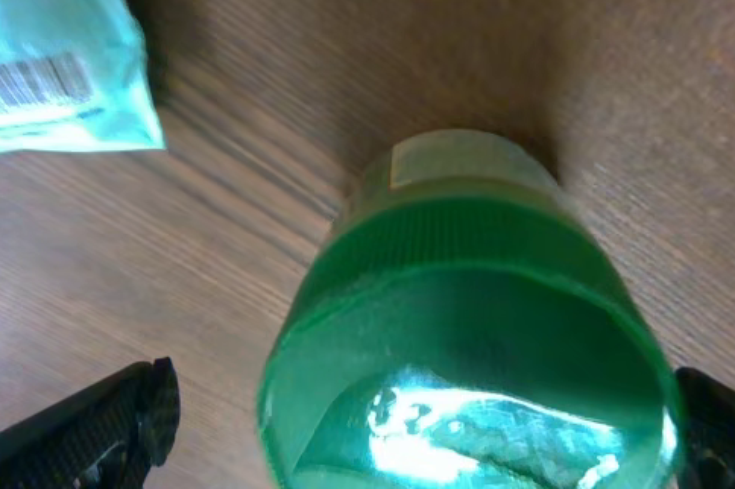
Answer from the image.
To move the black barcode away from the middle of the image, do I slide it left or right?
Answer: Left.
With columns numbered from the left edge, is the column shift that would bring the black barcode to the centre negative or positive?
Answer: Positive.
